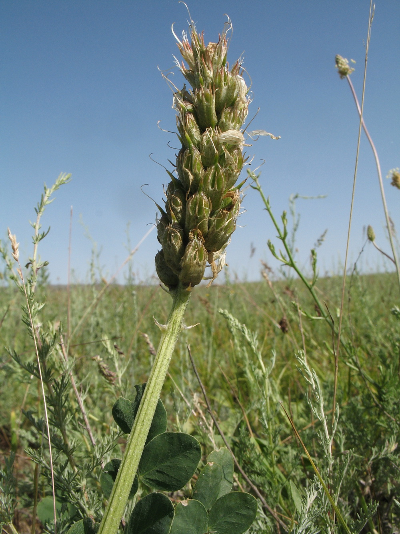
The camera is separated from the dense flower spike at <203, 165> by 14 cm.
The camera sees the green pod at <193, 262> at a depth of 13 cm.
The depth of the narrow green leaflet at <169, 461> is 14 cm.
